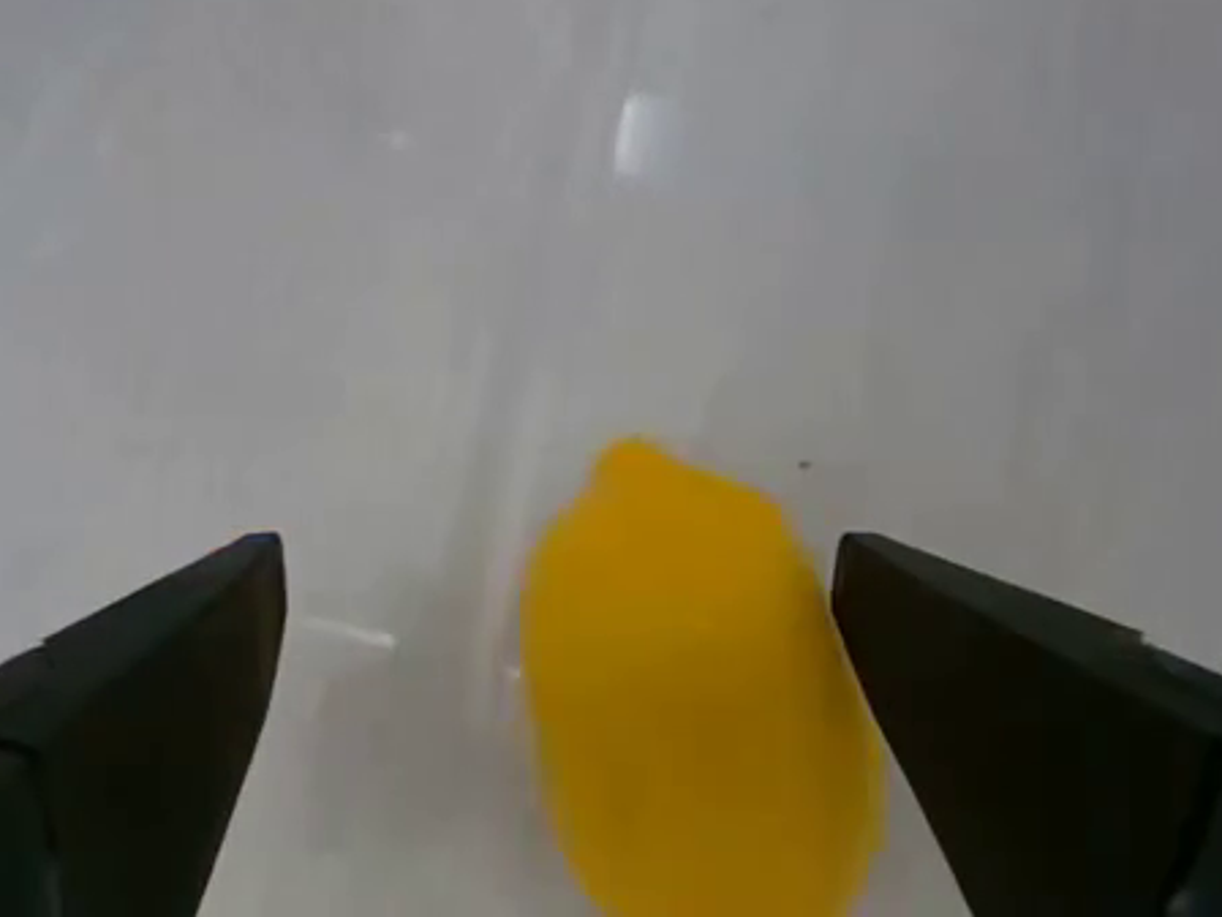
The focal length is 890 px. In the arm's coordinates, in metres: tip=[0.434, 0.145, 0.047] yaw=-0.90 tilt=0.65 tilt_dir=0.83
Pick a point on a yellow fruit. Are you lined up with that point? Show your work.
Yellow fruit: at (695, 687)
Going straight down, the gripper lands at: (572, 613)
Error right in the image ~ 0.018 m
Error up in the image ~ -0.011 m
Image right, in the arm's axes = (cos(yaw), sin(yaw)) = (cos(-0.90), sin(-0.90)) = (0.622, -0.783)
Image up, in the arm's axes = (-sin(yaw), cos(yaw)) = (0.783, 0.622)
Move = error right * image right + error up * image up = 0.018 * (0.622, -0.783) + (-0.011) * (0.783, 0.622) = (0.003, -0.021) m
Goal = tip + move = (0.434, 0.145) + (0.003, -0.021) = (0.437, 0.124) m
Length of the move = sqrt(0.003**2 + (-0.021)**2) = 0.021 m
Lined up (within 0.02 m)? 0.021 >= 0.02, so no
